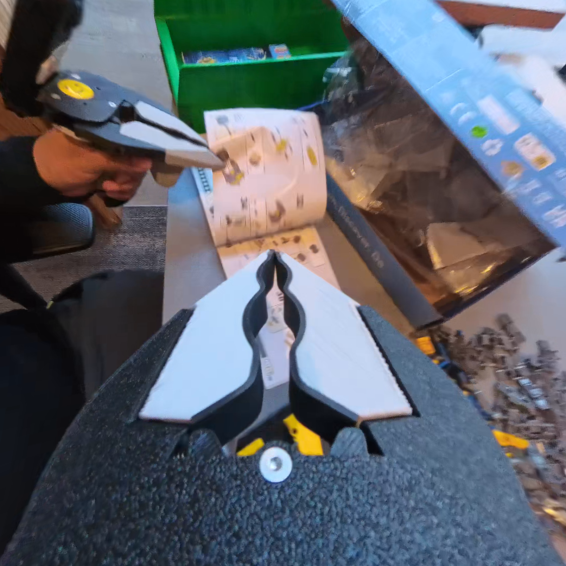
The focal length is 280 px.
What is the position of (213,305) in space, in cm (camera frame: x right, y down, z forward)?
(-2.4, 0.8, 9.7)

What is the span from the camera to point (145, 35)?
1565mm

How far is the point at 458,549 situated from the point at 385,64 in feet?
1.20

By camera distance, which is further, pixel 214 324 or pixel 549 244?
pixel 549 244

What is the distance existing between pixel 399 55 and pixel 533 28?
0.63 meters

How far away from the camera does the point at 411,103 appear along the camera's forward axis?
0.31m

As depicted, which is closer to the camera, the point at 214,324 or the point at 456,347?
the point at 214,324

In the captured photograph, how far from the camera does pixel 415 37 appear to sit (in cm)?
23.0

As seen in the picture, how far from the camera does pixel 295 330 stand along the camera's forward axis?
0.11m

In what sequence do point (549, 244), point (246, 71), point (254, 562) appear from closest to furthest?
1. point (254, 562)
2. point (549, 244)
3. point (246, 71)

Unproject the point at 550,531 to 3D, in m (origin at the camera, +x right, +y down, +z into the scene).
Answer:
(0.257, 0.239, 0.277)

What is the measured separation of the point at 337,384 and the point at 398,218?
0.30 metres

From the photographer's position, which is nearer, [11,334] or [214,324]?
[214,324]

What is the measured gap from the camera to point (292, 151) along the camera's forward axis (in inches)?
12.51

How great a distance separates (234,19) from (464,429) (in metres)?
0.62

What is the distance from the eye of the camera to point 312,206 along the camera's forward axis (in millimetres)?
340

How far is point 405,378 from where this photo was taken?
0.07 meters

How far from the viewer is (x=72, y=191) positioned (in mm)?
306

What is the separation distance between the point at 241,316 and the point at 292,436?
0.20m

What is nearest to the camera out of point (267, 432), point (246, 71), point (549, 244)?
point (267, 432)

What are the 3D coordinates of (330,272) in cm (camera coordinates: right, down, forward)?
(5.8, -1.3, 35.0)

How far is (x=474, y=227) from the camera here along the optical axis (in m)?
0.32

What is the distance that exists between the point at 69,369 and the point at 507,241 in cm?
52.3
